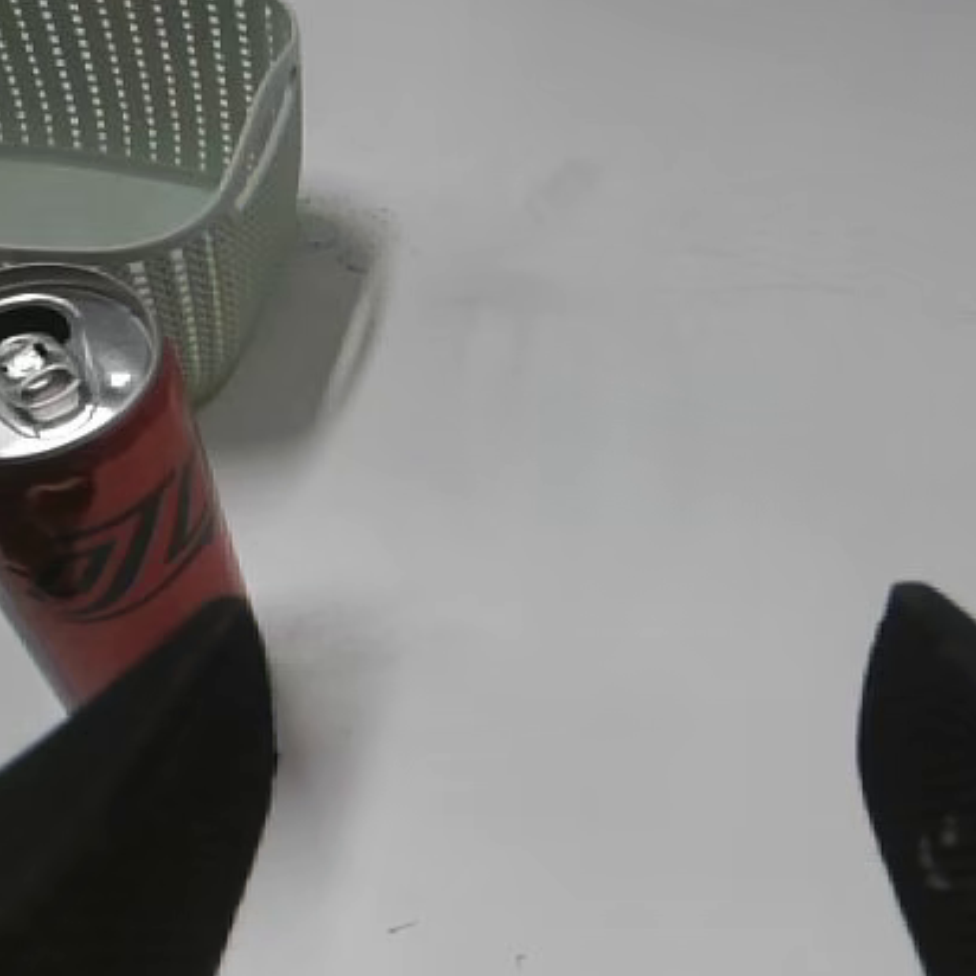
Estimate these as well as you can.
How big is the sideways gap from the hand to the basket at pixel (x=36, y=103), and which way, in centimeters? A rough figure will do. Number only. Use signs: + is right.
-20
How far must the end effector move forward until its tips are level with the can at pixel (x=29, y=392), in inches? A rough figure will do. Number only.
4
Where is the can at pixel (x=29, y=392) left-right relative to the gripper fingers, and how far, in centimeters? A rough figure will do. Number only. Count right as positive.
-10
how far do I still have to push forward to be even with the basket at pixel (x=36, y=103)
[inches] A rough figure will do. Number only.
15
